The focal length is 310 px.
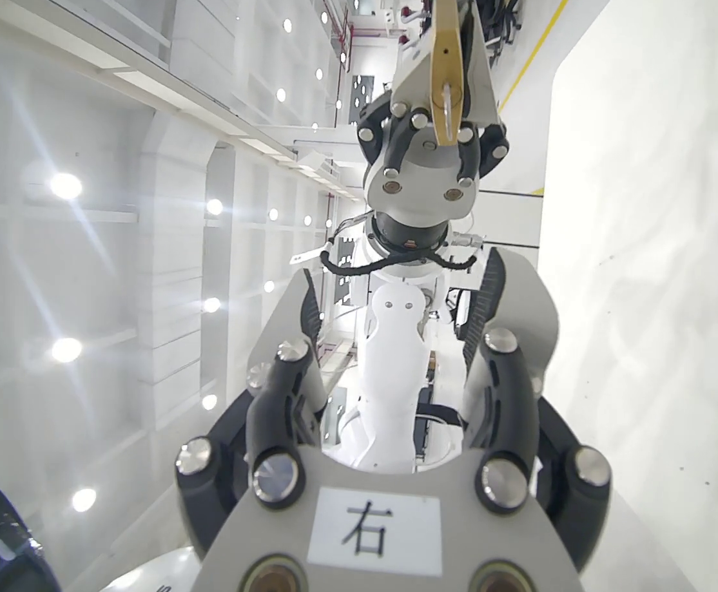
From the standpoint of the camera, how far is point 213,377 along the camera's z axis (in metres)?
4.951

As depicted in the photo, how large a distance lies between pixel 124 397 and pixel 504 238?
14.165 ft

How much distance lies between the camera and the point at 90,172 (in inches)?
117.28

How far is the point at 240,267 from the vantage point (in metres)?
5.148

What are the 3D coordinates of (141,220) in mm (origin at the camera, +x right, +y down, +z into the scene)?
(-2499, -870, 3557)

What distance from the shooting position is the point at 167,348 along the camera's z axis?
4036 mm

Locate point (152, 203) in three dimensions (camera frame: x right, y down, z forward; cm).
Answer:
(-234.6, -105.9, 350.1)

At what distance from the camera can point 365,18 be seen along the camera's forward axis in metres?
5.968

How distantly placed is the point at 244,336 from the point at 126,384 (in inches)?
78.61

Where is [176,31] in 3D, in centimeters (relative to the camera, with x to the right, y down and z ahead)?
(-209.9, -301.7, 320.7)

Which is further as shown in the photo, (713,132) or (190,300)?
(190,300)

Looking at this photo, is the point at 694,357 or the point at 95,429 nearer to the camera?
the point at 694,357

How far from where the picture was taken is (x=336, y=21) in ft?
19.465

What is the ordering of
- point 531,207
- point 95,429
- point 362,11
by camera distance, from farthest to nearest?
1. point 362,11
2. point 95,429
3. point 531,207

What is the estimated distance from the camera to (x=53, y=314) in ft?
9.482

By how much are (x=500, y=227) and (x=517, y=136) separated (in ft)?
6.315

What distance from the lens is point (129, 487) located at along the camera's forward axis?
375.8 cm

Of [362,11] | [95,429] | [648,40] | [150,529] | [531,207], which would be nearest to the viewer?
[648,40]

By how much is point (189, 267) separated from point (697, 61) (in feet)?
15.471

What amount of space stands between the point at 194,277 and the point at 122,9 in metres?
3.051

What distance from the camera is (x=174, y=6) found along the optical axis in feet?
10.536

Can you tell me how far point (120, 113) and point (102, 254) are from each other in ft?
4.912
